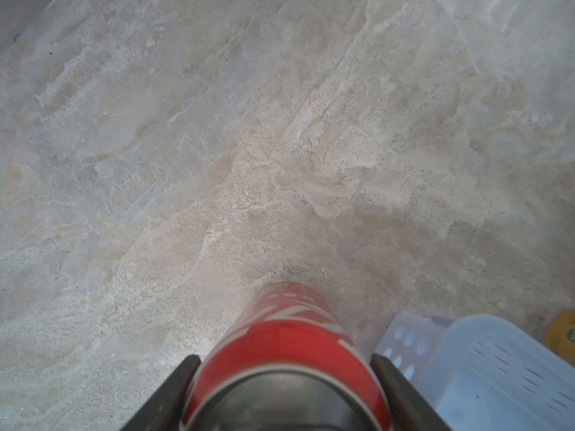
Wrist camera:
Q1. closer to camera: pixel (207, 387) or pixel (469, 46)?
1: pixel (469, 46)
2: pixel (207, 387)
A1. 2

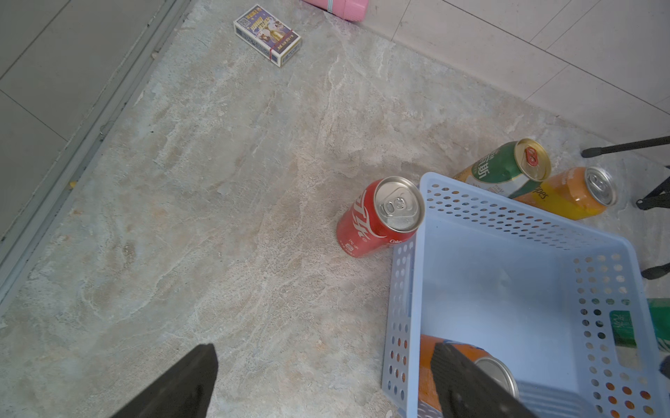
Q2. closer to camera: pixel (321, 99) or pixel (267, 309)?
1: pixel (267, 309)
2: pixel (321, 99)
A2. 1

